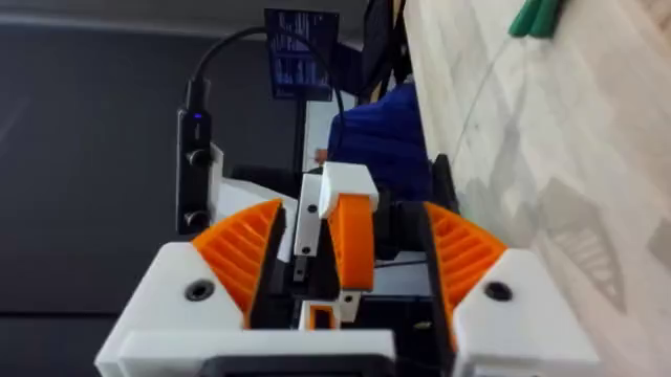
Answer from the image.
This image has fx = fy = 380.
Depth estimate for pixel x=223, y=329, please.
Approximately 104 millimetres.
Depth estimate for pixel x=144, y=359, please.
Approximately 95 millimetres.
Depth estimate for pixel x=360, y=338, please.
Approximately 100 millimetres.
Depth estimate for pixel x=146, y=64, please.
Approximately 1637 millimetres.
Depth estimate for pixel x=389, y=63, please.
Approximately 953 millimetres.
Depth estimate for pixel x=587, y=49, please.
Approximately 264 millimetres.
